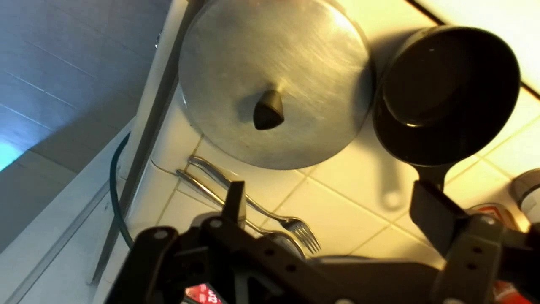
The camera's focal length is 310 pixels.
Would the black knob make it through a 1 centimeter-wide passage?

No.

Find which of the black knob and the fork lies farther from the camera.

The fork.

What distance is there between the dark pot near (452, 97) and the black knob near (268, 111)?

14.8 centimeters.

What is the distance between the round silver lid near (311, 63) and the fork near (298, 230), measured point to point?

21.1 centimeters.

